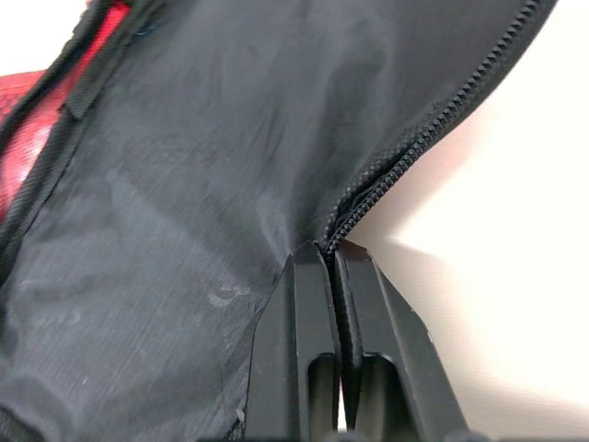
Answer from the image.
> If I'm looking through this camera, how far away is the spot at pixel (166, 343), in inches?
About 4.0 inches from the camera.
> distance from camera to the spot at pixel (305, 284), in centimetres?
Close to 7.2 centimetres.
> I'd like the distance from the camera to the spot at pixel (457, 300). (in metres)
0.092 metres or so.
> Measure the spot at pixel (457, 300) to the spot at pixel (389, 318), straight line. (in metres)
Around 0.037 metres.
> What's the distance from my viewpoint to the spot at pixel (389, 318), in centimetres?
Depth: 6.5 centimetres.
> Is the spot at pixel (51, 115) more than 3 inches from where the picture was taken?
Yes
